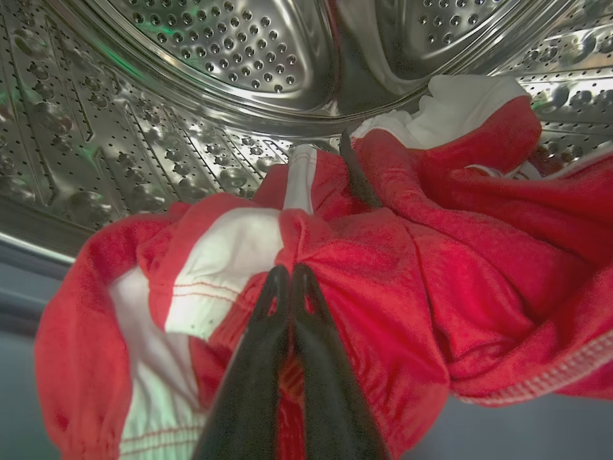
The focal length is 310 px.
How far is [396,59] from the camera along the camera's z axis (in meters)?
0.304

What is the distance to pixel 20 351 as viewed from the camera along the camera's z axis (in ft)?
0.369

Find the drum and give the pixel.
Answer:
(239, 51)

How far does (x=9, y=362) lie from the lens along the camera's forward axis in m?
0.108

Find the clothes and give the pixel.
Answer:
(456, 255)

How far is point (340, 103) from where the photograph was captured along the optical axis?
0.334 m

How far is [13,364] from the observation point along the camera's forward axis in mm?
108

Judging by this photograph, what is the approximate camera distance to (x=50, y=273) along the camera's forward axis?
136 millimetres

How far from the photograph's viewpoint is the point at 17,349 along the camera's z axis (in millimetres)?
112
